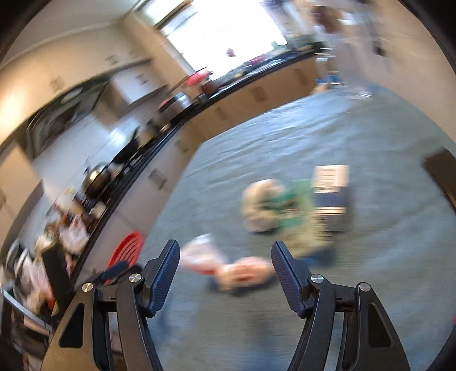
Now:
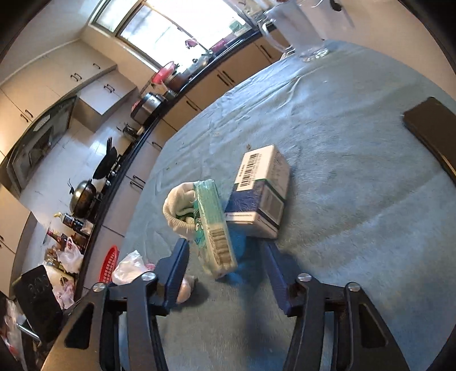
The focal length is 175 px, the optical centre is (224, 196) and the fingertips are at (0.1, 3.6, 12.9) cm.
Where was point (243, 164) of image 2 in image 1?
[314, 176]
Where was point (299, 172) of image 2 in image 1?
[355, 187]
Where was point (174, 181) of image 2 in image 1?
[223, 180]
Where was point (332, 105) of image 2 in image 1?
[377, 143]
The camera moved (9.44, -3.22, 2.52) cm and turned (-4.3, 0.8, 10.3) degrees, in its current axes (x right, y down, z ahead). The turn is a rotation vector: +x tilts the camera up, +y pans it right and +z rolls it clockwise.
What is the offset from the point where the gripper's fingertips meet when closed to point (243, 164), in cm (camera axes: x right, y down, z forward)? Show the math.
Match in image 1: (314, 176)
Lens distortion: too large to triangulate
Depth by eye: about 16.7 cm
Right of the camera = (x - centre x) * depth / focal length = (243 - 224) * 16.7 / 175 = 1.8 cm
Down from the camera = (y - centre y) * depth / focal length = (164 - 196) * 16.7 / 175 = -3.1 cm
Offset = (right, down, depth) - fingertips = (1.8, -3.1, 16.7) - (0.1, 3.6, 12.9) = (1.7, -6.7, 3.8) cm
Between the fingers? no
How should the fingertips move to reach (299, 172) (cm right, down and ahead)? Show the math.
Match in image 1: (355, 187)
Lens distortion: too large to triangulate
Depth by eye: about 15.9 cm
Right of the camera: about 7.4 cm
Down from the camera: about -2.4 cm
Offset = (right, down, depth) - fingertips = (7.4, -2.4, 15.9) - (0.1, 3.6, 12.9) = (7.3, -6.0, 3.0) cm
Between the fingers? no
